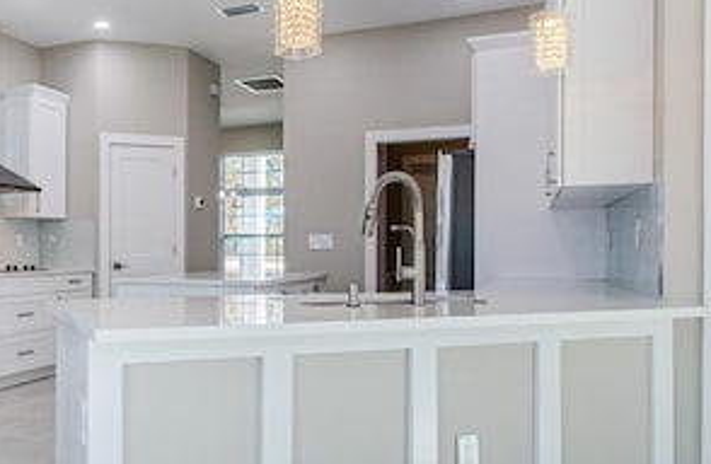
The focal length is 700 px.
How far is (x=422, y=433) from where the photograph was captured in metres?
2.10

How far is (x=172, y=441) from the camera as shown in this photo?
1.71 metres

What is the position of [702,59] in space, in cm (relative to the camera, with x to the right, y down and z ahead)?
(113, -58, 277)

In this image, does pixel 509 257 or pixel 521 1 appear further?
pixel 521 1

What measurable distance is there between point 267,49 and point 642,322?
520 cm

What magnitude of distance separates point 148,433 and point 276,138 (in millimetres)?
10179

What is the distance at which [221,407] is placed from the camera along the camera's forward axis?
70.4 inches

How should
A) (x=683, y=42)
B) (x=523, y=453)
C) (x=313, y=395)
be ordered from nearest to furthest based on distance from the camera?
1. (x=313, y=395)
2. (x=523, y=453)
3. (x=683, y=42)

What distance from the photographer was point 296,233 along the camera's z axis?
255 inches

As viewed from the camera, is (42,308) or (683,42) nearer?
(683,42)

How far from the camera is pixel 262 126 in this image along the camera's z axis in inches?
461

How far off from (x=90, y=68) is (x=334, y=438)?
524cm

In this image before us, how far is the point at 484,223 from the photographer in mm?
4327

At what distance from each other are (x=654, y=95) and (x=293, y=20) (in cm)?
135

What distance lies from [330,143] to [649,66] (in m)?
3.75

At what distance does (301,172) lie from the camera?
648 cm

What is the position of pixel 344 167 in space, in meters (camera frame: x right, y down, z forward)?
(-0.15, -0.57, 6.43)

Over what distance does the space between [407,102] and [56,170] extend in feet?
10.3

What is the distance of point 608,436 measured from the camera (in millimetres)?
2500

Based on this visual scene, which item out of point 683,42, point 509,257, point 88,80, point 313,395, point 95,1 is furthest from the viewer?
point 88,80

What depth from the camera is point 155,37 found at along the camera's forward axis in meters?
6.23

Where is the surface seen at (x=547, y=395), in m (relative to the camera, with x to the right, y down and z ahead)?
(0.56, 0.50, 2.34)

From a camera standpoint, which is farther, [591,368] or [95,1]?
[95,1]
